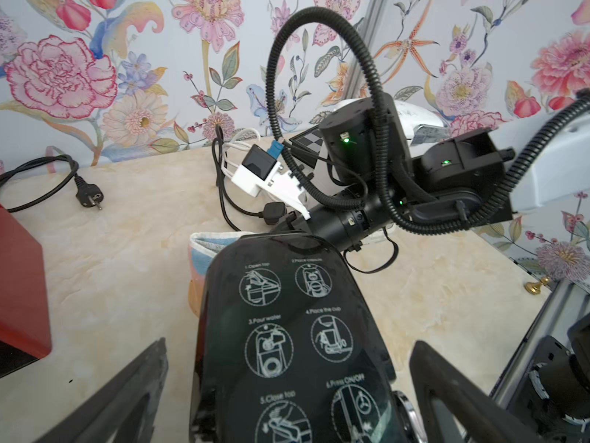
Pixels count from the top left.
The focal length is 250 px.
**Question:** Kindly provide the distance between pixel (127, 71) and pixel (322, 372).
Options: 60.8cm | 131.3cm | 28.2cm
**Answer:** 60.8cm

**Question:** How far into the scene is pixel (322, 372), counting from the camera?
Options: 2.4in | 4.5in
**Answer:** 4.5in

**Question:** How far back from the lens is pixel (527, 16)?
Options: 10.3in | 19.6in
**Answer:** 19.6in

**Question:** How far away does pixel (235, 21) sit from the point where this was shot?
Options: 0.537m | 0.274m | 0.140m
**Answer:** 0.537m

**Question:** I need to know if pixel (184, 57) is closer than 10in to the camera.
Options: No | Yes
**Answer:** No

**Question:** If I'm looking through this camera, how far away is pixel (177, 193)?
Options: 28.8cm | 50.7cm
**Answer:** 50.7cm

